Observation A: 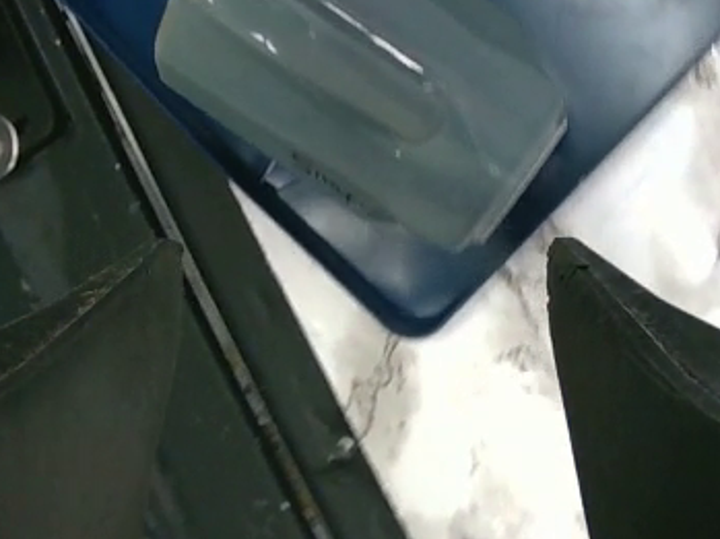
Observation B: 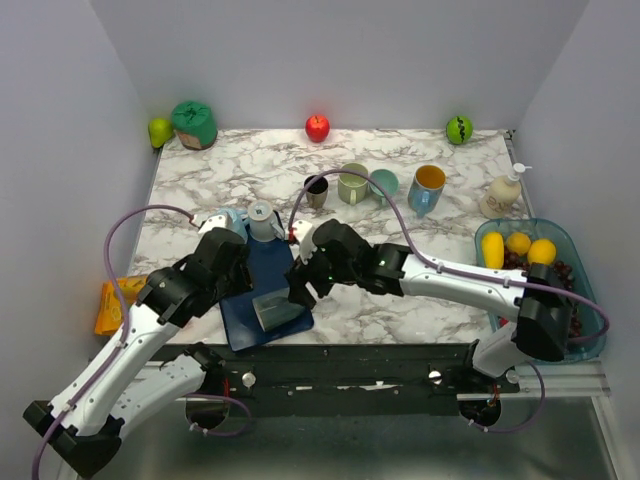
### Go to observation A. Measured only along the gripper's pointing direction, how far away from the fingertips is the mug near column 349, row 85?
Close to 0.071 metres.

